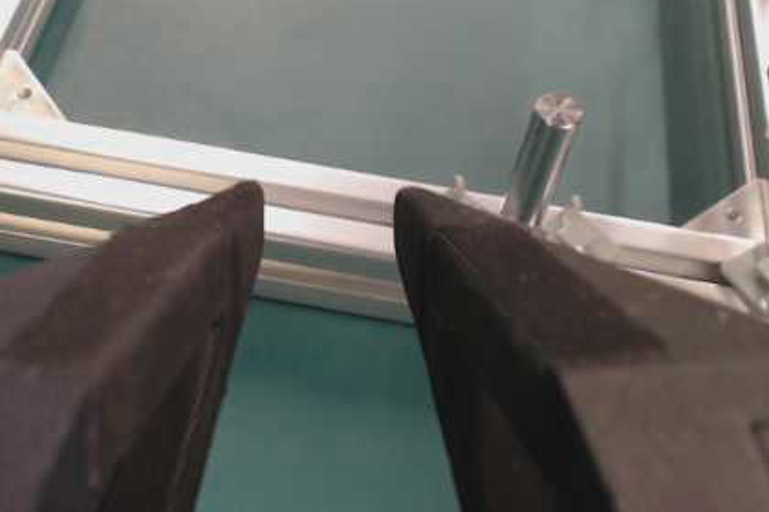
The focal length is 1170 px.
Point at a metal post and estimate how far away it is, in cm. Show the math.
Position in the image: (557, 116)
Edge pixels: (519, 150), (563, 165)
Size in pixels = √((563 − 519)² + (165 − 150)²) = 46 px
Real size ≈ 1.2 cm
Distance from the camera = focal length × real size ÷ size in pixels = 1170 × 1.2 ÷ 46 = 30.5 cm
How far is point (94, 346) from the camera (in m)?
0.082
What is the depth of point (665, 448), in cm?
6.9
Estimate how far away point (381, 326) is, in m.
0.341
